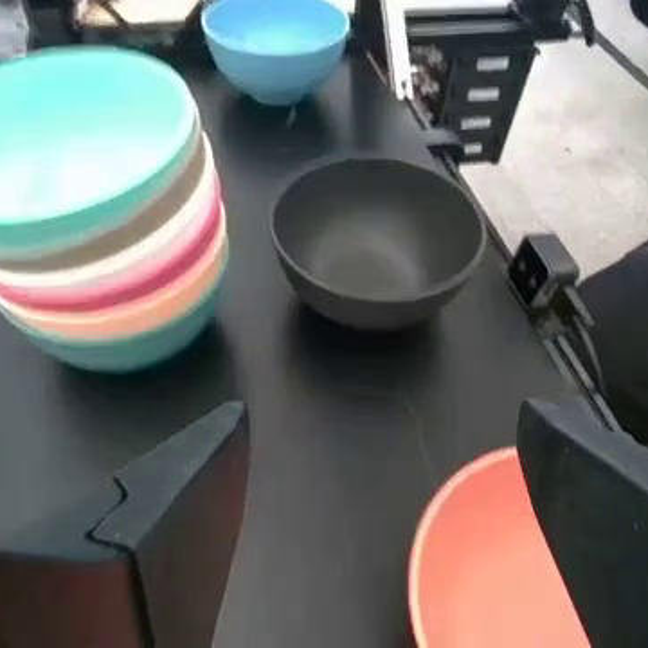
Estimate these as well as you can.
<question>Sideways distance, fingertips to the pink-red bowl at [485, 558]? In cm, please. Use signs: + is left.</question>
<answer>-7.0</answer>
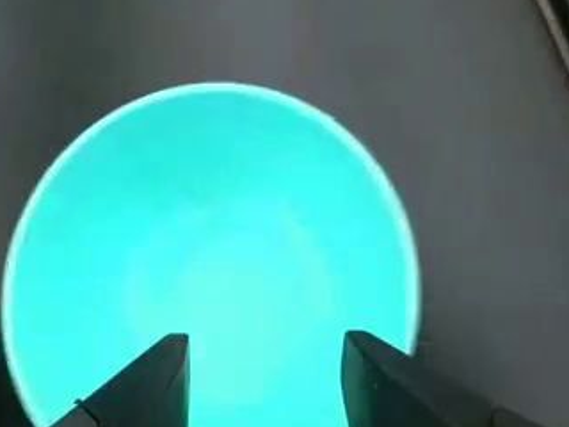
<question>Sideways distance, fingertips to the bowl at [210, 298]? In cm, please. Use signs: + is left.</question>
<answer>+1.1</answer>
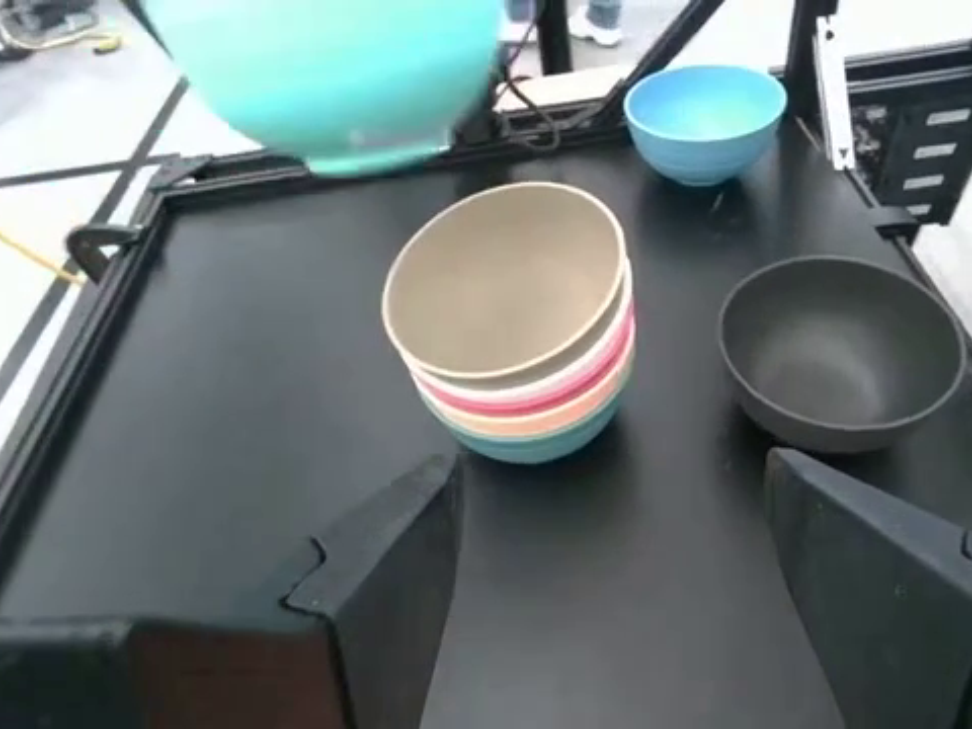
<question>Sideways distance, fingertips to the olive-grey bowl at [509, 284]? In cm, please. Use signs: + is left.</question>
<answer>+4.5</answer>
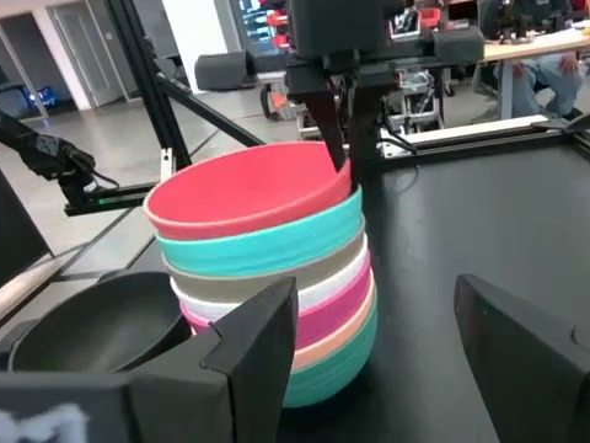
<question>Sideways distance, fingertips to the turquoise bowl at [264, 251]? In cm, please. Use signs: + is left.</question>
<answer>+5.3</answer>
